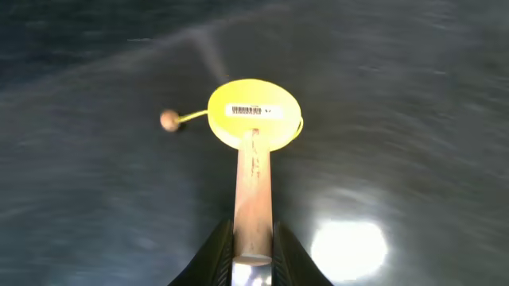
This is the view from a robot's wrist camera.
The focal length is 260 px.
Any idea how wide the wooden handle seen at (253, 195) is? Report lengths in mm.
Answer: 15 millimetres.
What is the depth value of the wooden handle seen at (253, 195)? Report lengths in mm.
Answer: 107 millimetres.
